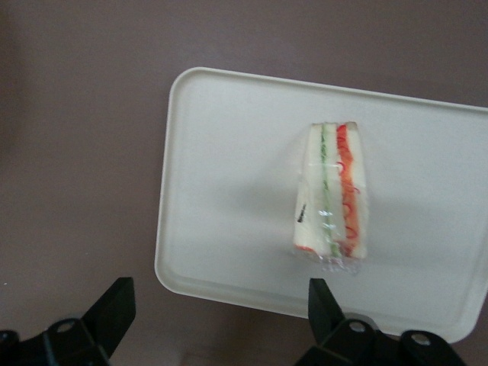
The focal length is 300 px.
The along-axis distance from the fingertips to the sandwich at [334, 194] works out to 4.4 inches.
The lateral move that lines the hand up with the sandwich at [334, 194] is 3.7 inches right.
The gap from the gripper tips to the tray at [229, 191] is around 7.3 inches.
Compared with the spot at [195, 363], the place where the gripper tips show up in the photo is higher.
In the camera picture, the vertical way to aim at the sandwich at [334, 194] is up.
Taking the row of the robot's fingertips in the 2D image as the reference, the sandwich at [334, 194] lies above it.
